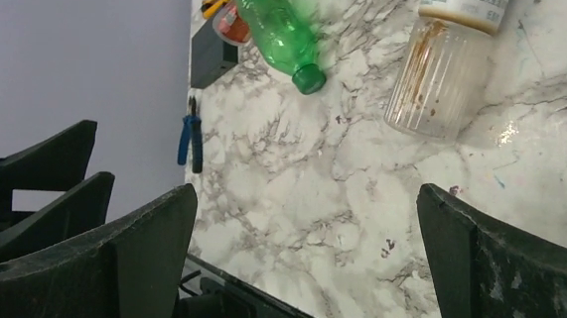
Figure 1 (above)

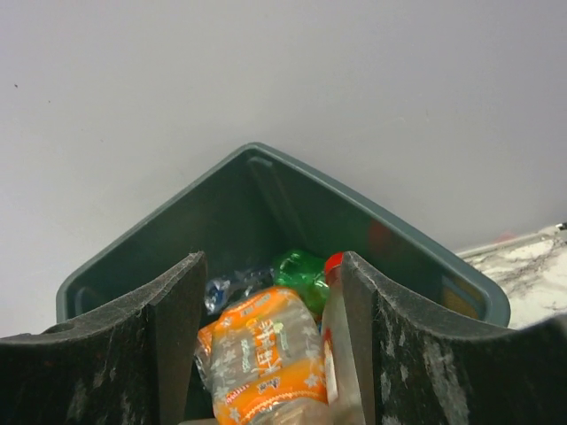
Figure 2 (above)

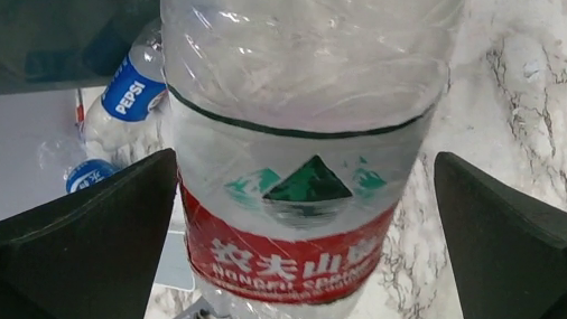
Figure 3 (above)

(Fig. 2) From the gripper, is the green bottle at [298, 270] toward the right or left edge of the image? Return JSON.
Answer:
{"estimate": "right"}
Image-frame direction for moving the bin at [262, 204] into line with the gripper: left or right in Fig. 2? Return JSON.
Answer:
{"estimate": "right"}
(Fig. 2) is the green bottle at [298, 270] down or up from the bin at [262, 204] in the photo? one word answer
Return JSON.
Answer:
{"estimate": "down"}
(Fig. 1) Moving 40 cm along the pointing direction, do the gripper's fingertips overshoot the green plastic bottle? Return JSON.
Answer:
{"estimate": true}
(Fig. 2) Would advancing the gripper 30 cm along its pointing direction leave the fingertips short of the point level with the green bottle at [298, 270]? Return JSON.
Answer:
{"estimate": false}
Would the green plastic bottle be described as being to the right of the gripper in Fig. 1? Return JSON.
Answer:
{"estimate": false}
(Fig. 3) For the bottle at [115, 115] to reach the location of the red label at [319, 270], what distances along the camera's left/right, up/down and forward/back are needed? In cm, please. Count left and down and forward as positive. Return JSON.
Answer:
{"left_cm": -24.0, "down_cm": 3.8, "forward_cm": -37.7}
